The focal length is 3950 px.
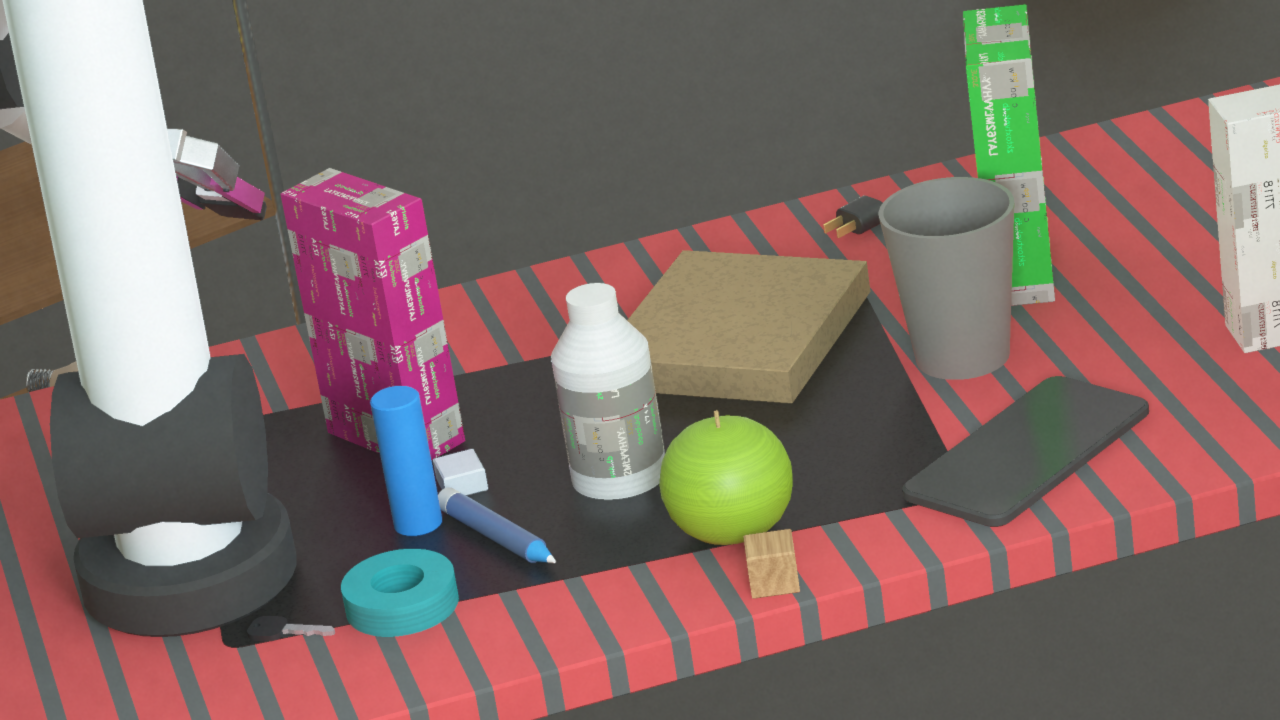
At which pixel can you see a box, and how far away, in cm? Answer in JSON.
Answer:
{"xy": [746, 322], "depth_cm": 253.5}

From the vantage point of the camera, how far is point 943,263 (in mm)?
2431

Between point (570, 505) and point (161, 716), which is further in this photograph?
point (570, 505)

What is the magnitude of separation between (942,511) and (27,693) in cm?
54.7

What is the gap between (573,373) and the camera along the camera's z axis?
2.37 m

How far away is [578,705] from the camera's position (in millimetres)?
2258

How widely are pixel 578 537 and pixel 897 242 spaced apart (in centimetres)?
27.4

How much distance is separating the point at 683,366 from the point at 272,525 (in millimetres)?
297

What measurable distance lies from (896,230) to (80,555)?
1.759 feet

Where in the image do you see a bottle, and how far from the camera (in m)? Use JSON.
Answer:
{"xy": [606, 398], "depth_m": 2.373}

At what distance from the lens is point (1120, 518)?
7.574ft

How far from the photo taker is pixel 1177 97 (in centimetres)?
455.3

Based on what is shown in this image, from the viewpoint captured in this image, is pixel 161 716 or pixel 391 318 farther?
pixel 391 318

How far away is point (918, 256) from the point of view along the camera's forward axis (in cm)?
243.4

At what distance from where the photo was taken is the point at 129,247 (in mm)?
2256

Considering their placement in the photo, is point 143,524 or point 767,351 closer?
point 143,524

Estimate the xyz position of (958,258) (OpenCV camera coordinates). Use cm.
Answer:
(19.6, -6.2, 242.8)

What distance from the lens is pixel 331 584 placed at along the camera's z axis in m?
2.36

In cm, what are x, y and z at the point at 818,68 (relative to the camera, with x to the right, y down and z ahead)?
(21.5, -35.2, 476.4)
